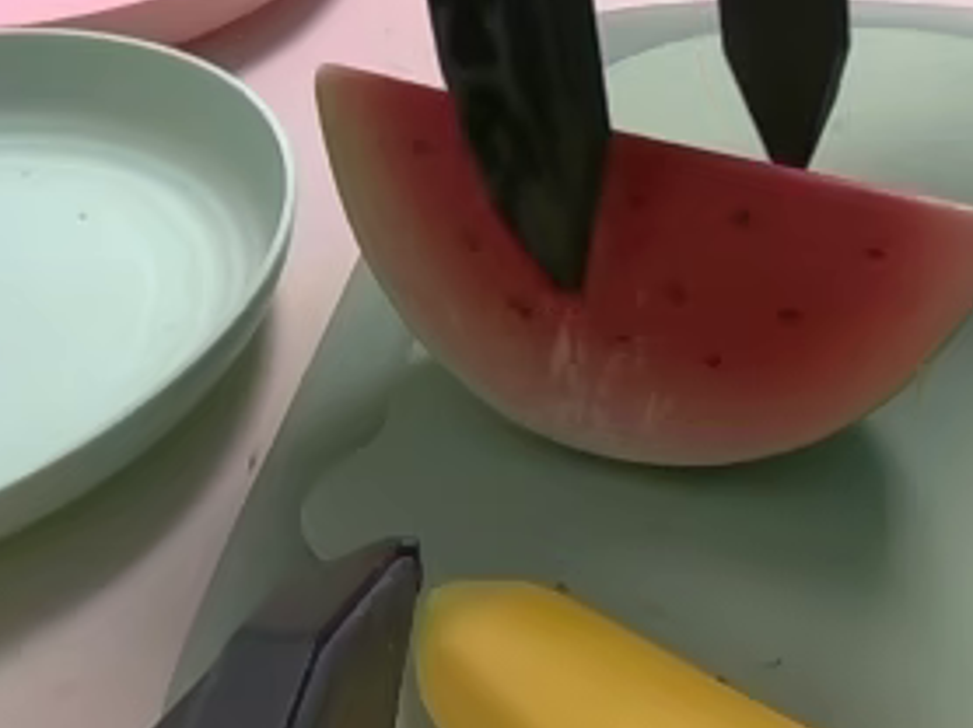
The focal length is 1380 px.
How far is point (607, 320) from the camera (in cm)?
26.2
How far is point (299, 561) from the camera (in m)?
0.268
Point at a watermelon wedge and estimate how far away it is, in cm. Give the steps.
Location: (757, 306)
Edges: (596, 454), (666, 143)
Apparent size = sqrt((666 - 596)**2 + (454 - 143)**2) = 319 px
Actual size ~ 6.3 cm
Depth = focal length * actual size / apparent size = 1380 * 6.3 / 319 = 27.3 cm
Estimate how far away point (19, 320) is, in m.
0.319
